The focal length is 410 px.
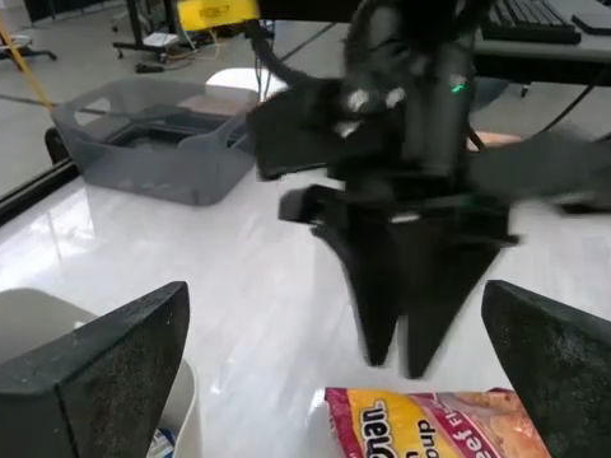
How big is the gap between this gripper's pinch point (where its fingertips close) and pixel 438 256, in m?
0.082

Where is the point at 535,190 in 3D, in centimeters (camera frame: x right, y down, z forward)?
(7.1, -1.2, 12.8)

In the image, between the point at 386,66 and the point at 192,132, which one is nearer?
the point at 386,66

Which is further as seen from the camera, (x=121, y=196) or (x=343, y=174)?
(x=121, y=196)

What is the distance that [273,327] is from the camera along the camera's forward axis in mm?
304

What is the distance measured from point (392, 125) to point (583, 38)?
2.643 ft

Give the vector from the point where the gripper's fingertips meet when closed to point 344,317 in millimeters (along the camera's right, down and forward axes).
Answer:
(21, 47, 202)

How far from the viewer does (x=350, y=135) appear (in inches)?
6.30

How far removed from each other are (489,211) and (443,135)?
39 mm

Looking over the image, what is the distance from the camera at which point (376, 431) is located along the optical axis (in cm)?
21.1

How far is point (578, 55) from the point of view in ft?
2.318

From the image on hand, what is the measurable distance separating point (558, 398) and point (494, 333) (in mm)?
22

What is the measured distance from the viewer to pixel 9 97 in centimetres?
290.3

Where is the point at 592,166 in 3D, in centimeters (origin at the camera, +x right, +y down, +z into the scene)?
(8.6, -1.9, 12.4)

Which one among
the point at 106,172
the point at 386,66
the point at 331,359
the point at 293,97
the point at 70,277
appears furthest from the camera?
the point at 106,172

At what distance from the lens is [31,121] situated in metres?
2.614

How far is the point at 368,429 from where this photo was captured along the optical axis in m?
0.213

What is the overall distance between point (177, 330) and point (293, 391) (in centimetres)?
18.4

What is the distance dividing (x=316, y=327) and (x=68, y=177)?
1.158 ft

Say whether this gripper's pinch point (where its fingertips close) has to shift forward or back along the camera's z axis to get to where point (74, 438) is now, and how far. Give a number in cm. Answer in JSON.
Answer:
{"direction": "back", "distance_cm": 4.8}

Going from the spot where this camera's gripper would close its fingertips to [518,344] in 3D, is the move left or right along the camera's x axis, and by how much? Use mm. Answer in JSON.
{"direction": "right", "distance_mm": 39}

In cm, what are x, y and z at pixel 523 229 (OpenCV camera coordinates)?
(21.1, 0.1, 39.9)

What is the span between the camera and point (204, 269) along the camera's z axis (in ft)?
1.166

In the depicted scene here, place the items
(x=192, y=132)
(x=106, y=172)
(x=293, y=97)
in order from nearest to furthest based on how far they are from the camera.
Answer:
1. (x=293, y=97)
2. (x=106, y=172)
3. (x=192, y=132)

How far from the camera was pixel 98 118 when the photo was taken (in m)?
0.494

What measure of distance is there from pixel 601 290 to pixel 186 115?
520mm

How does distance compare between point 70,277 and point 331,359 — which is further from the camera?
point 70,277
